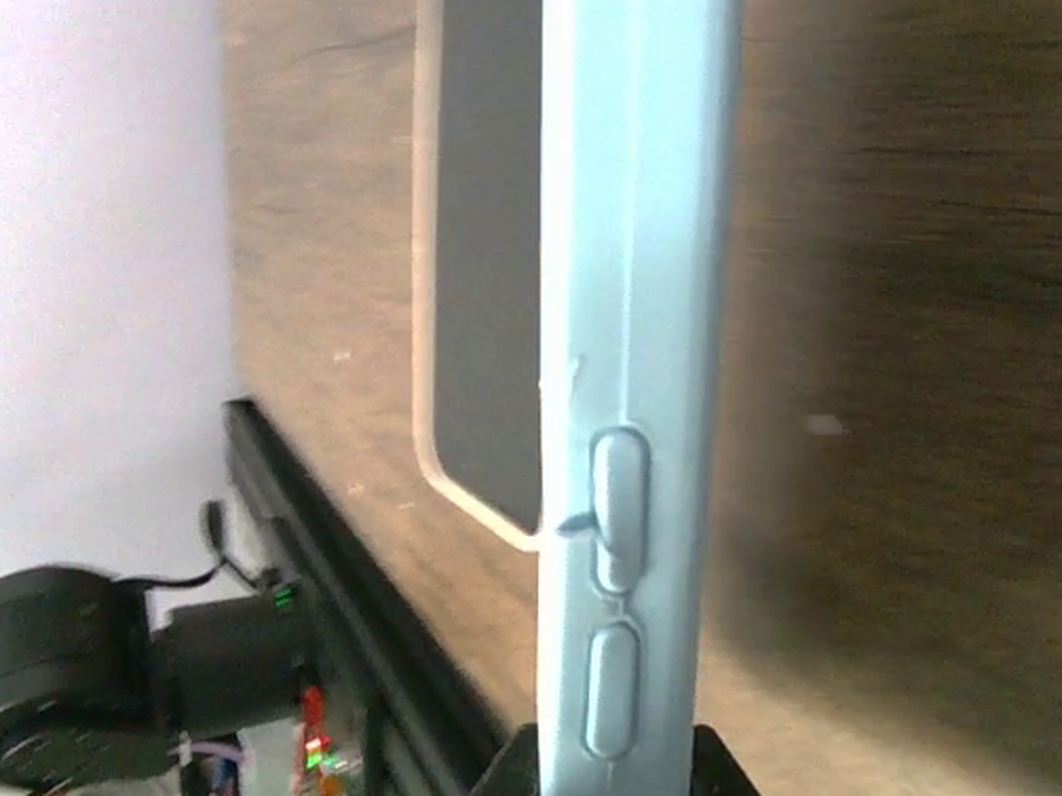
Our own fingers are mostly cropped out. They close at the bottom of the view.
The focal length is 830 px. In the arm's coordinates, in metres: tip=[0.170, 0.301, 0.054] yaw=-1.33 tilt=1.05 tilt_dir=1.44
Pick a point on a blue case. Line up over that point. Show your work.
Blue case: pixel (638, 288)
Spot straight below the gripper: (872, 700)
Error right in the image ≈ 0.027 m (as if seen from straight overhead; perspective puts the point's pixel left of the landing spot)
Error up in the image ≈ 0.052 m
Image right, in the arm's axes = (cos(yaw), sin(yaw)) = (cos(-1.33), sin(-1.33)) = (0.238, -0.971)
Image up, in the arm's axes = (-sin(yaw), cos(yaw)) = (0.971, 0.238)
Move = error right · image right + error up · image up = 0.027 · (0.238, -0.971) + 0.052 · (0.971, 0.238) = (0.057, -0.014) m
Goal = tip + move = (0.170, 0.301) + (0.057, -0.014) = (0.227, 0.287) m
Distance to move = √(0.057² + (-0.014)²) = 0.059 m
Already lined up (within 0.02 m)? 0.059 ≥ 0.02, so no
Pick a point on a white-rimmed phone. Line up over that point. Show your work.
White-rimmed phone: pixel (484, 224)
Spot straight below the gripper: (872, 700)
Error right in the image ≈ -0.098 m
Error up in the image ≈ 0.080 m
Image right, in the arm's axes = (cos(yaw), sin(yaw)) = (cos(-1.33), sin(-1.33)) = (0.238, -0.971)
Image up, in the arm's axes = (-sin(yaw), cos(yaw)) = (0.971, 0.238)
Move = error right · image right + error up · image up = -0.098 · (0.238, -0.971) + 0.080 · (0.971, 0.238) = (0.054, 0.114) m
Goal = tip + move = (0.170, 0.301) + (0.054, 0.114) = (0.224, 0.415) m
Distance to move = √(0.054² + 0.114²) = 0.126 m
Already lined up (within 0.02 m)? 0.126 ≥ 0.02, so no
